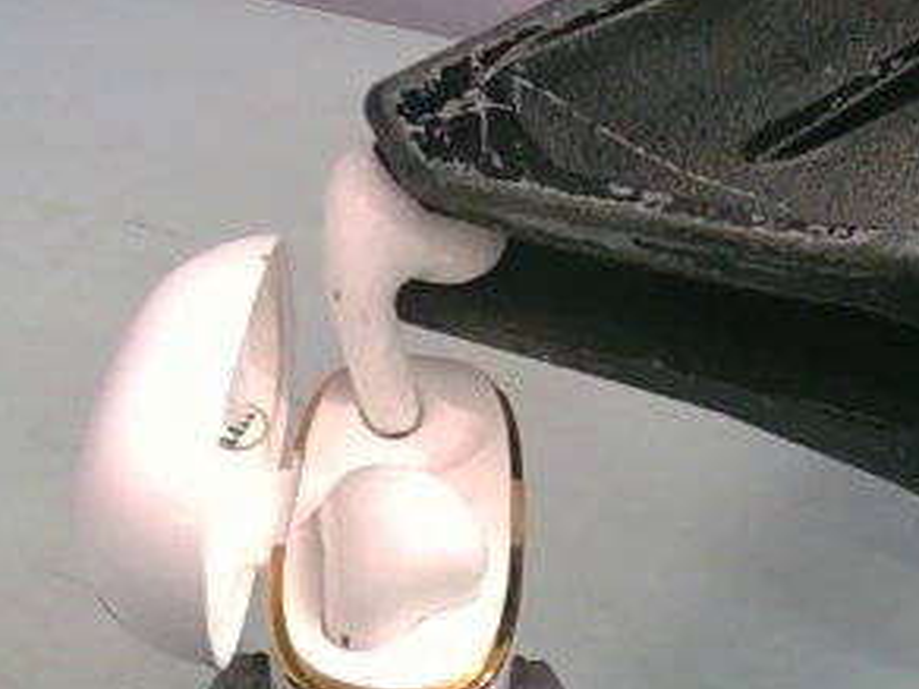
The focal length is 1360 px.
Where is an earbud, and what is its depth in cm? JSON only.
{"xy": [388, 240], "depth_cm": 12.9}
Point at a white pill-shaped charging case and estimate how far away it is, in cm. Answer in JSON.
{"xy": [240, 492], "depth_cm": 11.5}
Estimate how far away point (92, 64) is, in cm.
72.2
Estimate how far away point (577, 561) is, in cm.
43.4
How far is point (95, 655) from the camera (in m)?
0.403
